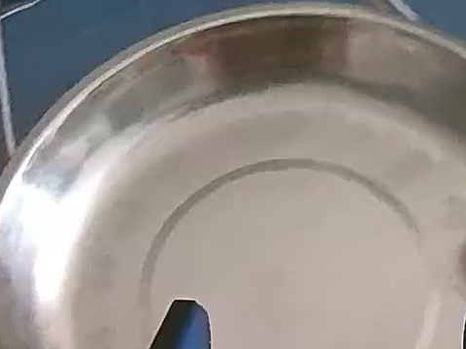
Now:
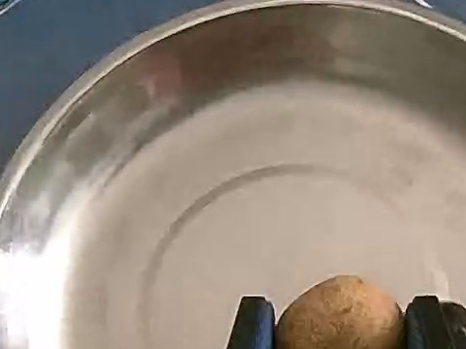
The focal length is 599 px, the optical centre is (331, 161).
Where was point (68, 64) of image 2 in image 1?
[91, 56]
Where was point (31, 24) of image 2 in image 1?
[57, 18]
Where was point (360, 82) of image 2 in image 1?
[367, 91]
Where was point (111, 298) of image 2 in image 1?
[114, 268]
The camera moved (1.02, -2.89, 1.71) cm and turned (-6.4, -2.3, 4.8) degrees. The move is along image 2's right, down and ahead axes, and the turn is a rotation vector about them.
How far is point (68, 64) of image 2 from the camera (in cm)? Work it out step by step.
Same point in image 1: (91, 56)
Lens distortion: too large to triangulate
Depth: about 26.7 cm
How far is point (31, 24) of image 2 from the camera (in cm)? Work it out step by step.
Same point in image 1: (57, 18)
Lens distortion: too large to triangulate
Depth: about 28.6 cm
